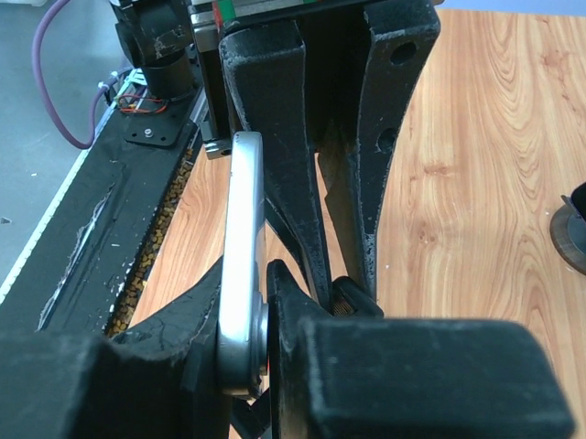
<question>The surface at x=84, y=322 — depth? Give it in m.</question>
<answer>0.376 meters</answer>
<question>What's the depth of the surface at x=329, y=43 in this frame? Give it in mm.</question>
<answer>118 millimeters</answer>
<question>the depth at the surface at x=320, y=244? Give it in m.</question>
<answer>0.152 meters</answer>
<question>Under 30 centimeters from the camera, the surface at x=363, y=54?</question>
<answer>Yep</answer>
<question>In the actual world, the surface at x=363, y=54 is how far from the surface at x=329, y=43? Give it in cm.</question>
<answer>1.2 centimeters</answer>
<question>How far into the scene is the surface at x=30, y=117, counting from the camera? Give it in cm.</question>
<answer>52.0 centimeters</answer>
